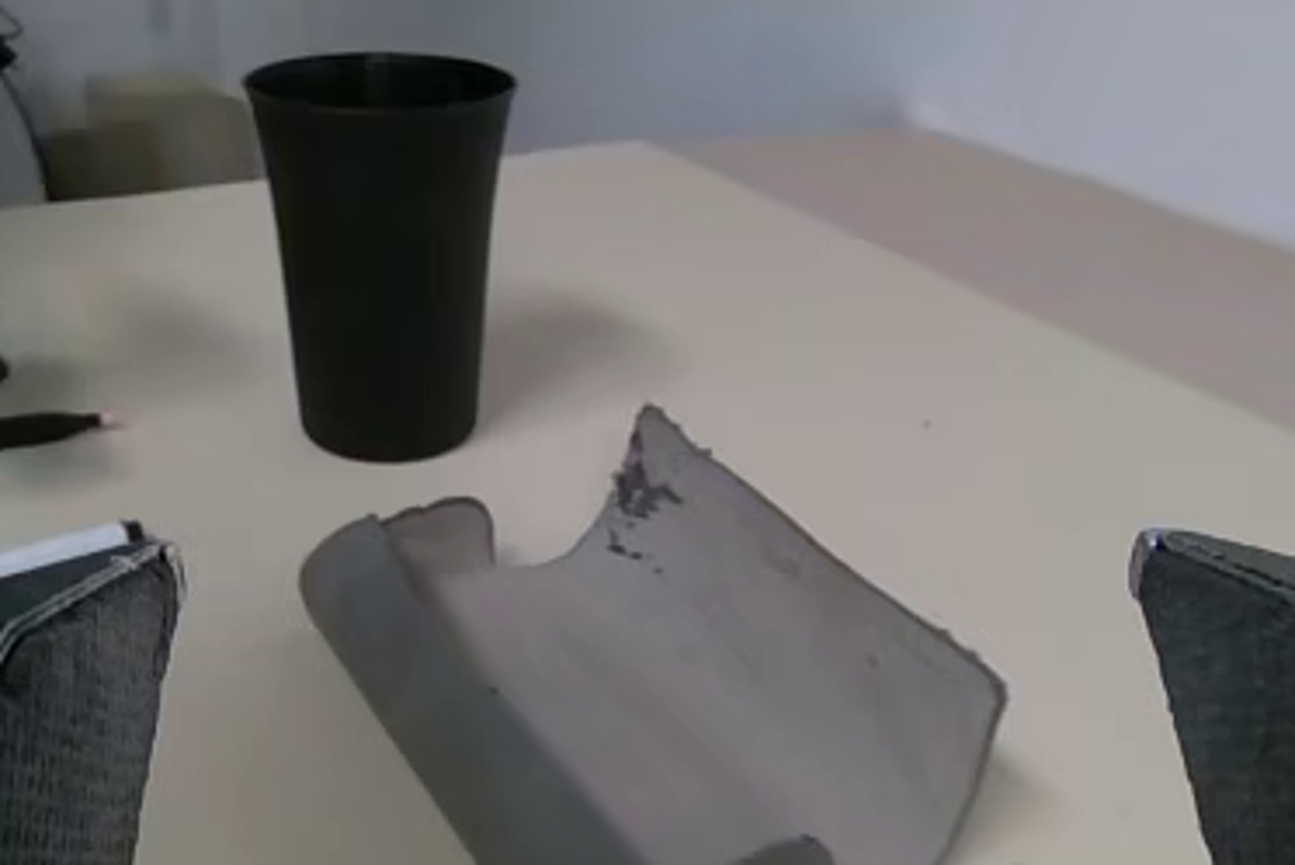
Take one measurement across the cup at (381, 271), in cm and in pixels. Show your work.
True size: about 13.3 cm
Endpoints: (381, 53), (381, 460)
Apparent size = 460 - 53 = 407 px
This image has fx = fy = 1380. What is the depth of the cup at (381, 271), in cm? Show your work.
Distance = focal length * true size / apparent size = 1380 * 13.3 / 407 = 45.1 cm
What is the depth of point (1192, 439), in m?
0.468
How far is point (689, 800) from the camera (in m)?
0.300
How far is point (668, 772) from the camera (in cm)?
30.7
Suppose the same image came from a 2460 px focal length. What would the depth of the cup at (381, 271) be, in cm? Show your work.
Distance = focal length * true size / apparent size = 2460 * 13.3 / 407 = 80.4 cm
